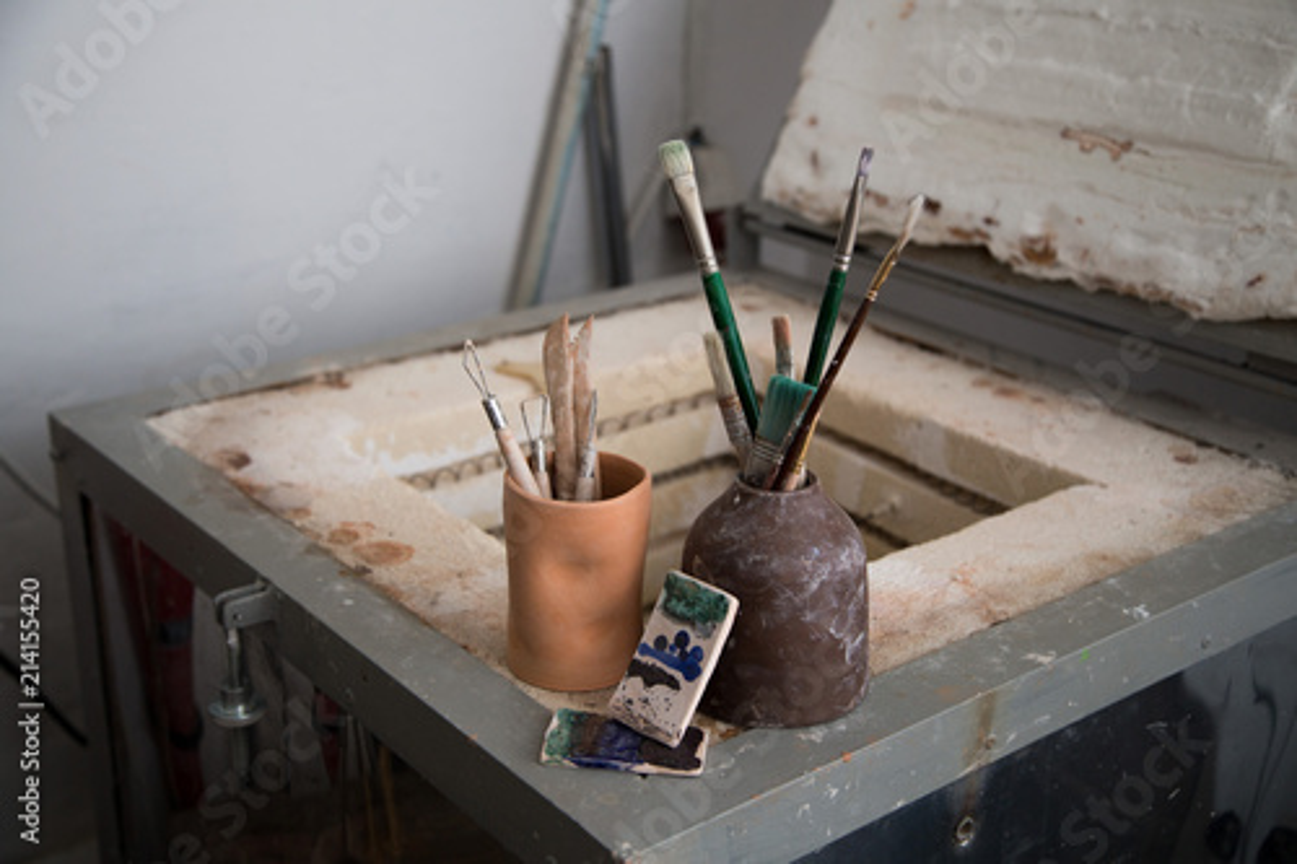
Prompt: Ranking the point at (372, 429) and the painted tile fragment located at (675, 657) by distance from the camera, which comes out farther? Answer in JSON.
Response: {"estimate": "point at (372, 429)"}

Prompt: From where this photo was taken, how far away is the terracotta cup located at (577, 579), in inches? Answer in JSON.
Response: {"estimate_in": 41.4}

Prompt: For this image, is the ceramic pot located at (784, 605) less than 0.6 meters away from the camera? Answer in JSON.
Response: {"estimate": false}

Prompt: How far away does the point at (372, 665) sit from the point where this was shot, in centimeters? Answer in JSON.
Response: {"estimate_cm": 111.0}

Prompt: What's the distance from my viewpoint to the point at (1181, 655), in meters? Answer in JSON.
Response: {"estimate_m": 1.174}

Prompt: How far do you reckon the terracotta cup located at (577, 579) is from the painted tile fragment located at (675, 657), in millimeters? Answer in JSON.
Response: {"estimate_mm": 70}

